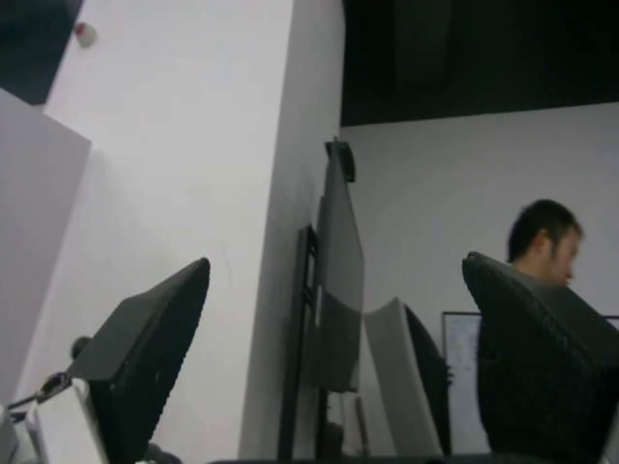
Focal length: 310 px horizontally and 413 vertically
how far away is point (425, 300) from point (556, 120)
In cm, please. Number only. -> 192.0
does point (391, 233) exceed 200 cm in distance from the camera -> yep
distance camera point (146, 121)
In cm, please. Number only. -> 127.7
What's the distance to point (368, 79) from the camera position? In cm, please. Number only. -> 327.5
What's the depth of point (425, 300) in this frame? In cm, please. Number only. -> 293.7
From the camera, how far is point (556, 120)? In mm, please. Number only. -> 3122
